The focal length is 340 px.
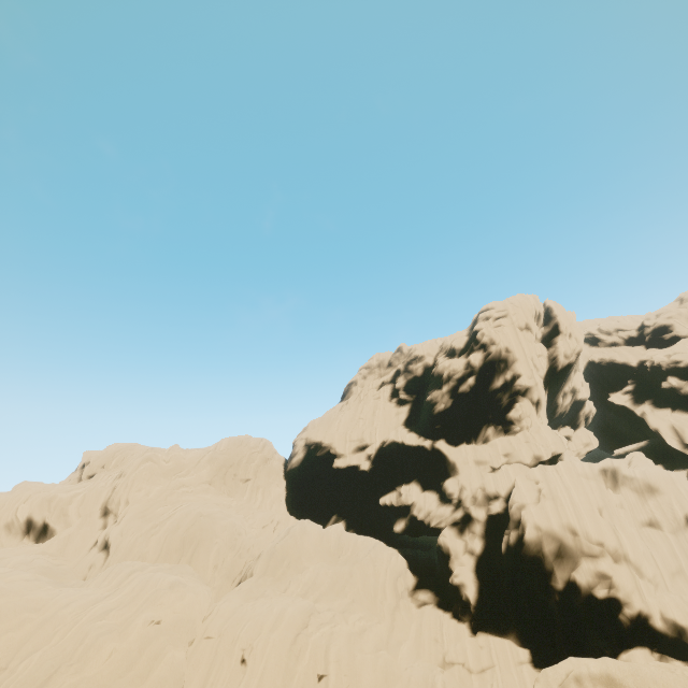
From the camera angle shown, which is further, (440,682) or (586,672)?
(440,682)

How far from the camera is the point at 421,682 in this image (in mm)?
22203

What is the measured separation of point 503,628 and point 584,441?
2714cm

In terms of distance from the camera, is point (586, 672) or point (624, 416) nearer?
point (586, 672)

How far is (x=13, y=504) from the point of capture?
3300cm

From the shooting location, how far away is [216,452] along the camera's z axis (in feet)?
150

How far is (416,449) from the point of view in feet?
128

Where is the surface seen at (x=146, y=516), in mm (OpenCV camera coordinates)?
(-18117, 15846, 31594)

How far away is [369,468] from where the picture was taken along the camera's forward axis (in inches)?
1655

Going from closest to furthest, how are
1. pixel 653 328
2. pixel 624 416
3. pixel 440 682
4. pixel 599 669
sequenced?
pixel 599 669
pixel 440 682
pixel 624 416
pixel 653 328

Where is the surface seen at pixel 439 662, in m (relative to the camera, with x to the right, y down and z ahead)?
(6.84, 22.93, 24.75)

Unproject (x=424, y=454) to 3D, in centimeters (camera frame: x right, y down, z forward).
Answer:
(895, 1231, 3844)

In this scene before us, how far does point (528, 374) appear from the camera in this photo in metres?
36.4

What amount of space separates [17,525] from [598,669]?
4524cm

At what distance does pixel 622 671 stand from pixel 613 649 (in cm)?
2644

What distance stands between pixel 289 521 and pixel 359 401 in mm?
19417

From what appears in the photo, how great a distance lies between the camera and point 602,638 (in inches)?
967

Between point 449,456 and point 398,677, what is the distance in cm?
1823

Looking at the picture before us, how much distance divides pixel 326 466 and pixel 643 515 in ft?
107

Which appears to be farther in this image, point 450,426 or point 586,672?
point 450,426

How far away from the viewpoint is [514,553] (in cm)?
2666

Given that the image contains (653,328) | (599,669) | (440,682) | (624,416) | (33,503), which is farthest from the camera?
(653,328)

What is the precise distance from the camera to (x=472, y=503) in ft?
100
